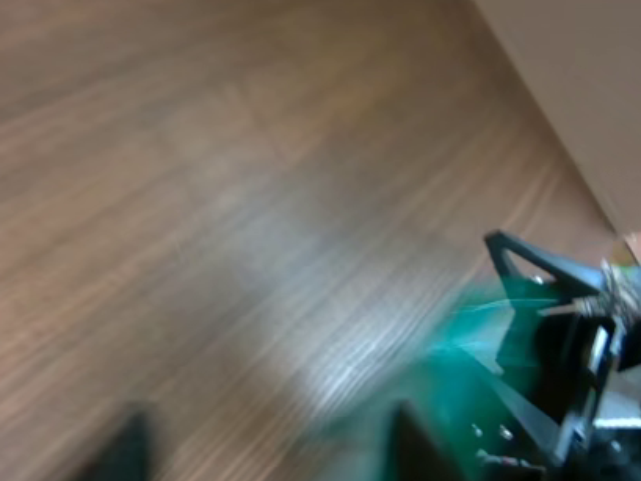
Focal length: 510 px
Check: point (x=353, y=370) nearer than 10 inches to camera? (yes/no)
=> No.
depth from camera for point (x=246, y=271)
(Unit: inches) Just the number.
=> 18
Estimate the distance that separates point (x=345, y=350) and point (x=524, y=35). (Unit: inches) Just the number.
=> 22
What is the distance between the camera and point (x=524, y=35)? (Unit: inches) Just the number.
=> 30
